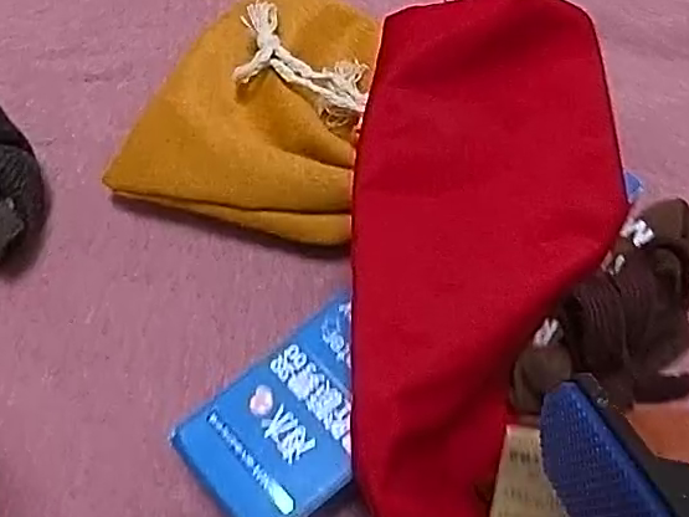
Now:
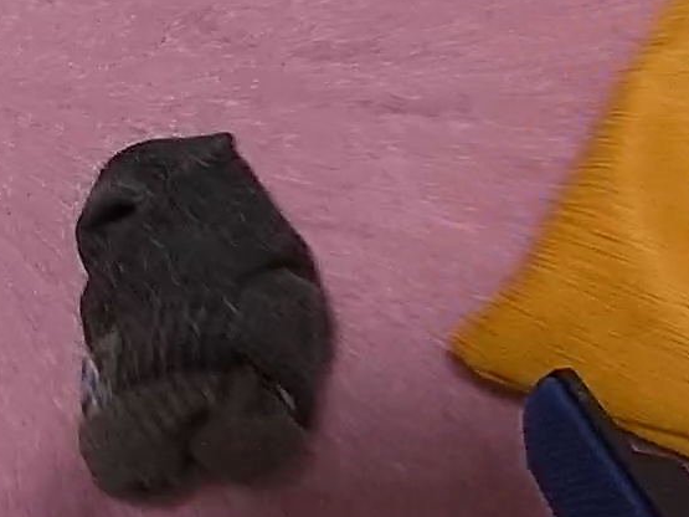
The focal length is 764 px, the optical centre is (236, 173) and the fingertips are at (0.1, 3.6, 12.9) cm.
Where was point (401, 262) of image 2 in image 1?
[87, 154]
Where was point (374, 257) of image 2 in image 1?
[72, 154]
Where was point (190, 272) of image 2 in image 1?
out of view
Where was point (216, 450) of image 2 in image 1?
out of view
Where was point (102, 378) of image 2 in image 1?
out of view
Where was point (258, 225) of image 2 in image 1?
out of view
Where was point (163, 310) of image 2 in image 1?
out of view
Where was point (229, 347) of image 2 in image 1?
out of view
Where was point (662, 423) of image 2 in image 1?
[206, 198]
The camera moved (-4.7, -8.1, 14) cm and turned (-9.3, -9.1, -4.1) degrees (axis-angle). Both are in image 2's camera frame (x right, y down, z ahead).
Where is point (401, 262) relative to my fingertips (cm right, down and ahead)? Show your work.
In image 1: (87, 154)
Lens distortion: small
Without the rotation = (87, 154) rotated by (9.3, 9.1, 4.1) degrees = (215, 23)
Disparity in y = 23 - 262 = -239 px
Pixels from centre = 23 - 173 = -150 px
Depth = (focal length * move down - pixels from centre * move ahead) / disparity = (764 * (-8.1) - (-150) * 14) / (-239) = (-6188.4 - (-2100)) / (-239) = -4088.4 / (-239) = 17.1 cm
Right of the camera = (x - centre x) * depth / focal length = (401 - 236) * 17.1 / 764 = 3.7 cm
Down from the camera = (y - centre y) * depth / focal length = (262 - 173) * 17.1 / 764 = 2.0 cm
From the fingertips = (right, down, depth) - fingertips = (3.7, 2.0, 17.1) - (0.1, 3.6, 12.9) = (3.6, -1.6, 4.2) cm
Would closing now pinch that exact spot? no
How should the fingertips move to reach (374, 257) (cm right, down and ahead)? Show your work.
In image 1: (72, 154)
Lens distortion: small
Without the rotation = (72, 154) rotated by (9.3, 9.1, 4.1) degrees = (200, 22)
Disparity in y = 22 - 257 = -235 px
Pixels from centre = 22 - 173 = -151 px
Depth = (focal length * move down - pixels from centre * move ahead) / disparity = (764 * (-8.1) - (-151) * 14) / (-235) = (-6188.4 - (-2114)) / (-235) = -4074.4 / (-235) = 17.3 cm
Right of the camera = (x - centre x) * depth / focal length = (374 - 236) * 17.3 / 764 = 3.1 cm
Down from the camera = (y - centre y) * depth / focal length = (257 - 173) * 17.3 / 764 = 1.9 cm
From the fingertips = (right, down, depth) - fingertips = (3.1, 1.9, 17.3) - (0.1, 3.6, 12.9) = (3.0, -1.7, 4.4) cm
Would closing now pinch that exact spot? no
